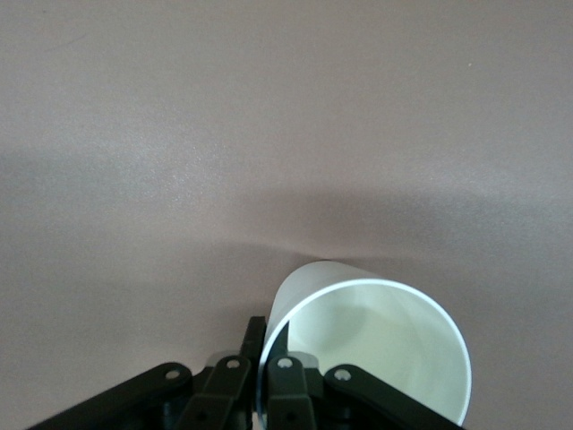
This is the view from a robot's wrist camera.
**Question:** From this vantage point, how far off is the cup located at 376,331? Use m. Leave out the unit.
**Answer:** 0.200

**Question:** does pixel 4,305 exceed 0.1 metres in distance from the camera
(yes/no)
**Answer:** yes

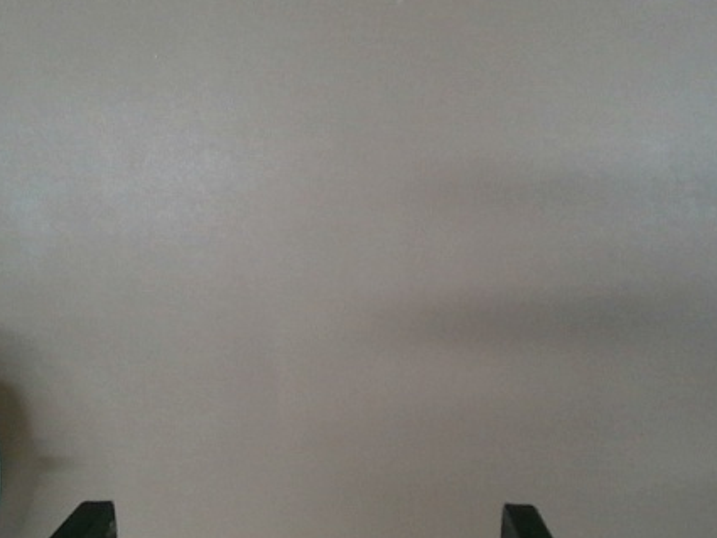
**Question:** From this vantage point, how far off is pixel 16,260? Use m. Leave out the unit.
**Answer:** 0.485

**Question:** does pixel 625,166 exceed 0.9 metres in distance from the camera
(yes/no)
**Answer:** no

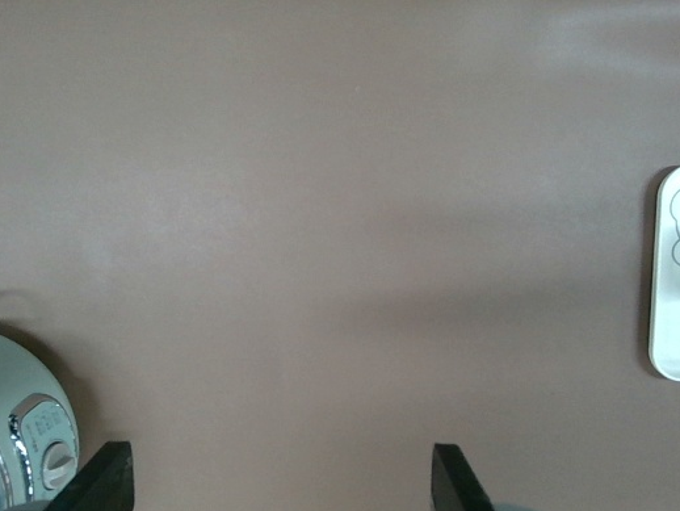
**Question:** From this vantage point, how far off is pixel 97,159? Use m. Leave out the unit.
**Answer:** 0.502

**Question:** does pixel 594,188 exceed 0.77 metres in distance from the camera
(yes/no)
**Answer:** no

